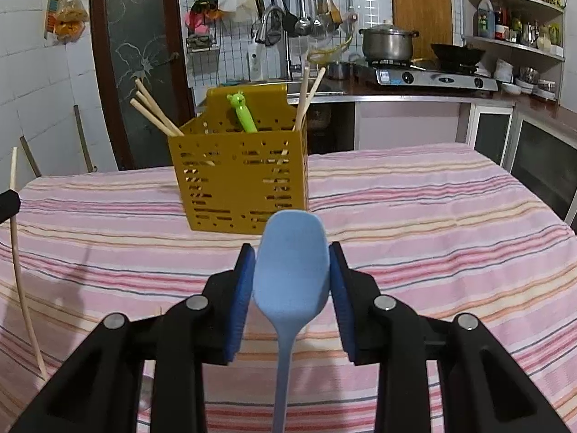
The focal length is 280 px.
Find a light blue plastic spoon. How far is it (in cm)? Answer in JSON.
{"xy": [292, 260], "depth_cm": 10.7}
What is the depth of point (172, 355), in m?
0.05
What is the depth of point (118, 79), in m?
1.46
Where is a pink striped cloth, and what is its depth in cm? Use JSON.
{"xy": [449, 234], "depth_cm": 29.4}
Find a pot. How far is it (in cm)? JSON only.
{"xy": [383, 42], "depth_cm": 110.9}
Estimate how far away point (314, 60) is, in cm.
144.3
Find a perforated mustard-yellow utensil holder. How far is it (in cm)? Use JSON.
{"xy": [236, 178], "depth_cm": 30.7}
